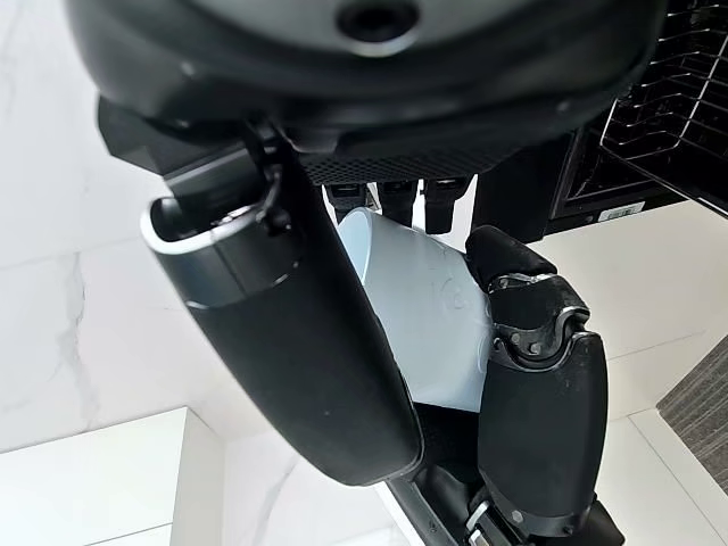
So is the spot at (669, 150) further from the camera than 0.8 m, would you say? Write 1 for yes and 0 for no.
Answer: 0
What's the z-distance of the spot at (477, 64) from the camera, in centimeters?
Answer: Around 4.4 cm.
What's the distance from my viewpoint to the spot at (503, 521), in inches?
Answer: Around 6.0 in.
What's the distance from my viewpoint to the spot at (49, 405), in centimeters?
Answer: Around 95.8 cm.
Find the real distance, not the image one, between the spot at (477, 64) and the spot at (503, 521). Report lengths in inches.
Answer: Around 7.0 in.
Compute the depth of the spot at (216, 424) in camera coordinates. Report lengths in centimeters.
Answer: Around 114.9 cm.
